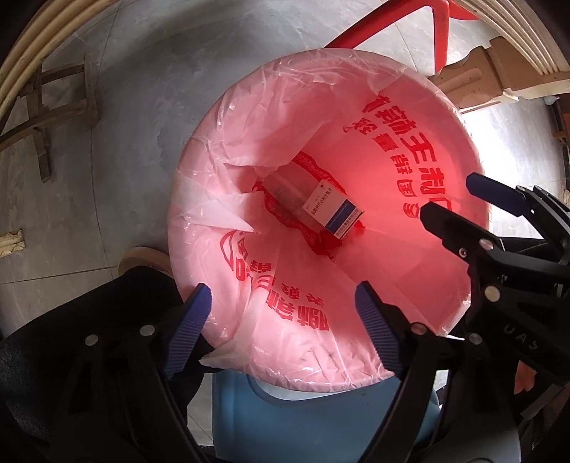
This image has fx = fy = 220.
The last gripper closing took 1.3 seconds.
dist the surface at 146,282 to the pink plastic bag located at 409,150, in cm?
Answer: 33.8 cm
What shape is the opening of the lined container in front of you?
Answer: Round
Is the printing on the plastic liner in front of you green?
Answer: No, the printing on the liner is red.
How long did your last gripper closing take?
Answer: 1.3 seconds
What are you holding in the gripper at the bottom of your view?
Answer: Nothing
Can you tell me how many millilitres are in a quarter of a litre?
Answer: 250 millilitres
